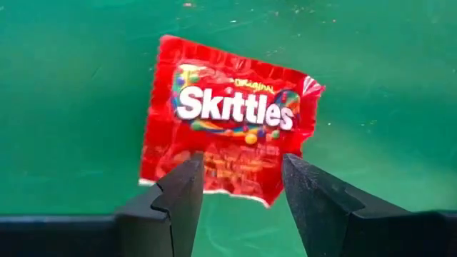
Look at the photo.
the glossy red candy packet near x=232, y=111 offset from the fingertips along pointing direction - 0.8 centimetres.
sideways and up-down TCP shift to the glossy red candy packet near x=232, y=111 - Left: 0.8 centimetres; up: 2.5 centimetres.
